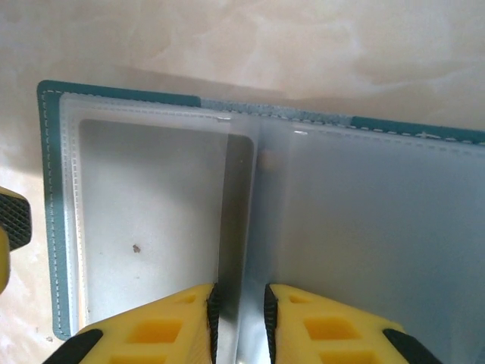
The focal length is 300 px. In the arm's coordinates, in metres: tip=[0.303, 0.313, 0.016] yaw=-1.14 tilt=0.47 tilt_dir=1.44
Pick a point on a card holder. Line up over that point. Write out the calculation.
Card holder: at (50, 189)
Where the gripper would land: (244, 297)
Error right in the picture ≈ -0.073 m
Error up in the picture ≈ 0.030 m
Picture right, in the arm's axes = (cos(yaw), sin(yaw)) = (cos(-1.14), sin(-1.14)) = (0.418, -0.909)
Picture up, in the arm's axes = (-sin(yaw), cos(yaw)) = (0.909, 0.418)
Move = error right × picture right + error up × picture up = -0.073 × (0.418, -0.909) + 0.030 × (0.909, 0.418) = (-0.003, 0.079) m
Target = tip + move = (0.303, 0.313) + (-0.003, 0.079) = (0.300, 0.392) m
Length of the move = √((-0.003)² + 0.079²) = 0.079 m
Lined up before the move (within 0.02 m)? 0.079 ≥ 0.02, so no
